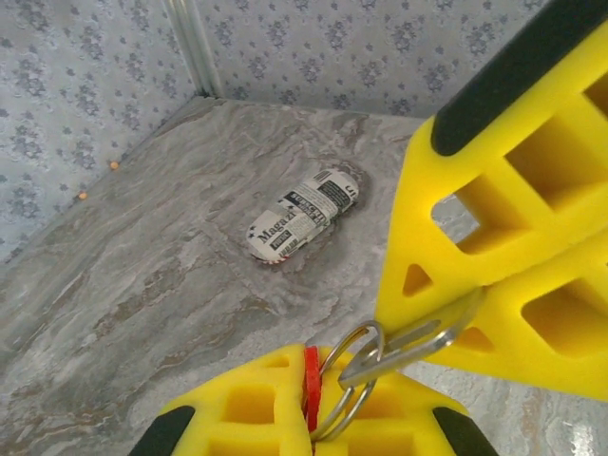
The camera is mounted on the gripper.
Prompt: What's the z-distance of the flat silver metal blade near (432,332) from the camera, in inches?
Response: 2.2 in

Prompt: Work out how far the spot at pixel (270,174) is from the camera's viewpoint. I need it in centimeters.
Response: 55.4 cm

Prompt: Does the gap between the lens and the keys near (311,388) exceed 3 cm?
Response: Yep

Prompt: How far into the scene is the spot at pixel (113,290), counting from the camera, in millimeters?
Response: 444 mm

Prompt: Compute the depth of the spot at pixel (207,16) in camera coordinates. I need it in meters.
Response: 0.706 m

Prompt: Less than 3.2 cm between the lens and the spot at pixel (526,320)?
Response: Nope

